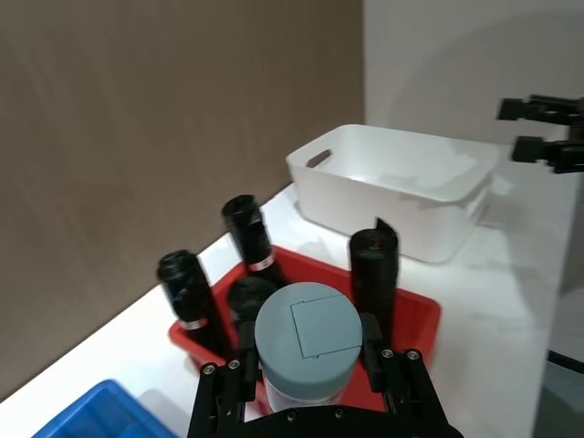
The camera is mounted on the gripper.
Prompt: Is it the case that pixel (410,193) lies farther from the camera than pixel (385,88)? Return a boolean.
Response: False

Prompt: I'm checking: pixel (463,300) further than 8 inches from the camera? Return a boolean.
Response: True

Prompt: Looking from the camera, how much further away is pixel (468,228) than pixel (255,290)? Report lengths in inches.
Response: 10.1 inches

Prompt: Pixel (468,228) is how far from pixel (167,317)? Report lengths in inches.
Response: 18.0 inches

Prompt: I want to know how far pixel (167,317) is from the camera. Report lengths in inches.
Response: 19.8 inches

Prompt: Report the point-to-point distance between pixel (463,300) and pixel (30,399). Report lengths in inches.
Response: 21.3 inches

